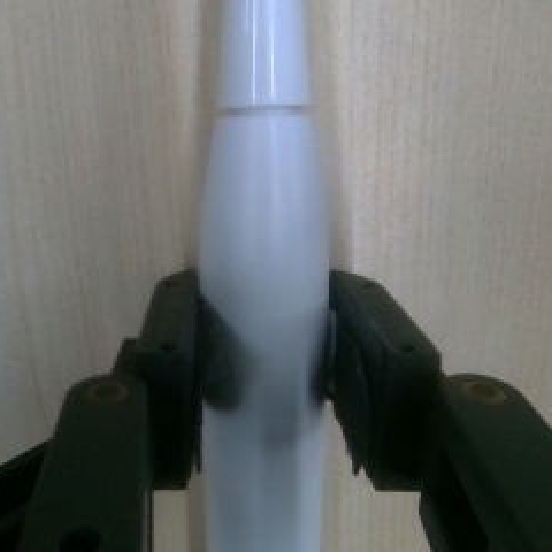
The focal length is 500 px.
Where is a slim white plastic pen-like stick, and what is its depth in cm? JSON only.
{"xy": [263, 270], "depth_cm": 8.3}
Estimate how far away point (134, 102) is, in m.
0.10
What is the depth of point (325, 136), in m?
0.10
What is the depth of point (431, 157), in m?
0.11
